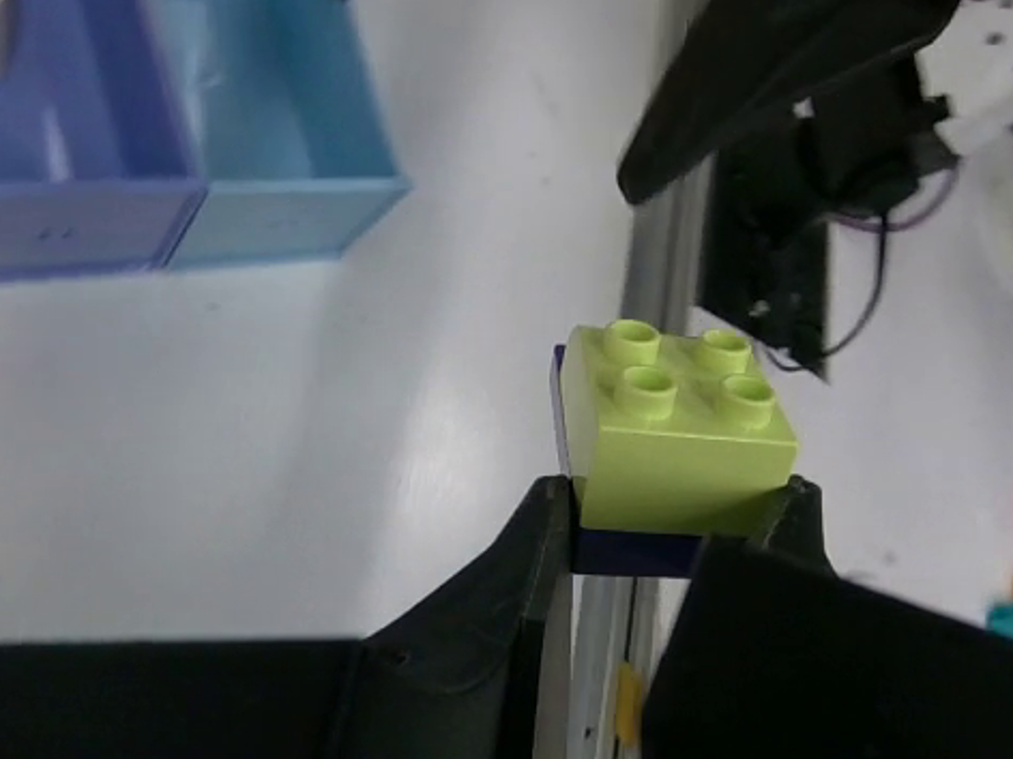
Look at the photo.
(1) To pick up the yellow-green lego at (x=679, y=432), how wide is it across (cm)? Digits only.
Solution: 3.7
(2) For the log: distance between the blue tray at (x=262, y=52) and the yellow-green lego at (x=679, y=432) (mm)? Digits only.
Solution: 339
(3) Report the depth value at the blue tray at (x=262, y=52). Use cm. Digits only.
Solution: 37.0
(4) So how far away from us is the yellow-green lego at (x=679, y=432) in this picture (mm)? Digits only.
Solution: 126
